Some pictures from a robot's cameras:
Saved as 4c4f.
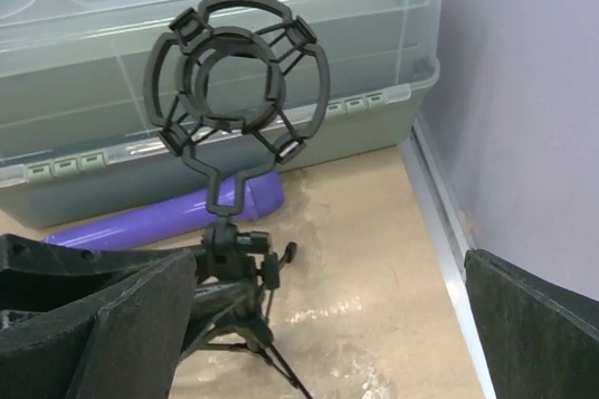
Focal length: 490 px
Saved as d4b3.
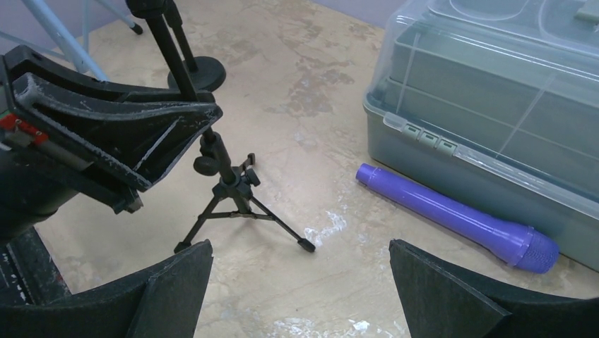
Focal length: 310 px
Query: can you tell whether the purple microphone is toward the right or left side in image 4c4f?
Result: left
